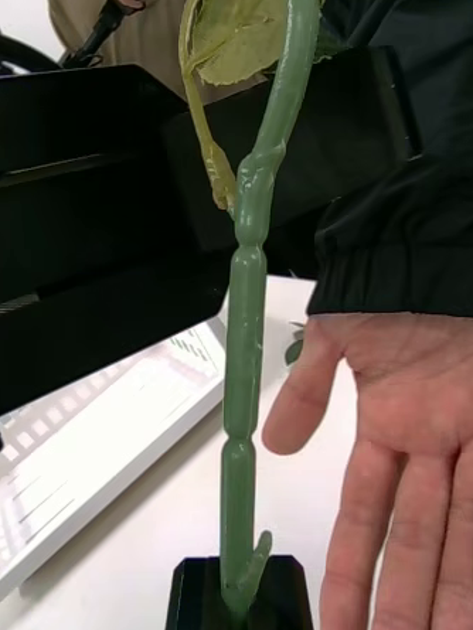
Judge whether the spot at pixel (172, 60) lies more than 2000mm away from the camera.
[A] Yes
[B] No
B

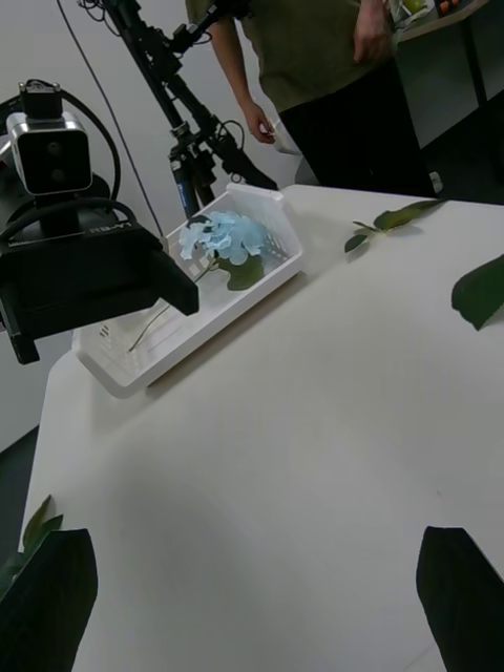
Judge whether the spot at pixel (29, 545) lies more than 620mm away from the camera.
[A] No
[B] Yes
A

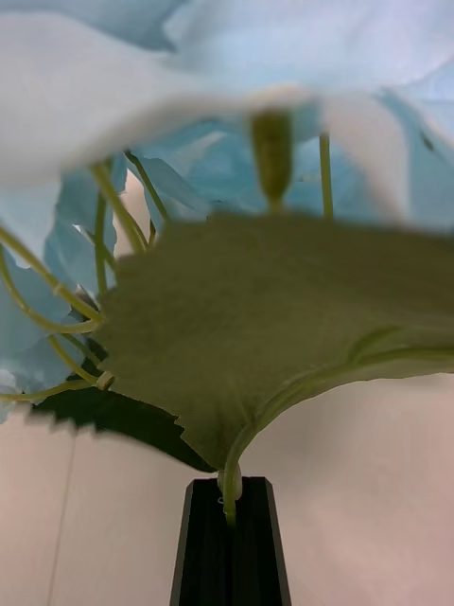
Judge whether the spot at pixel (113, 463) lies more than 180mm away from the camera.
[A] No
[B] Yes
A

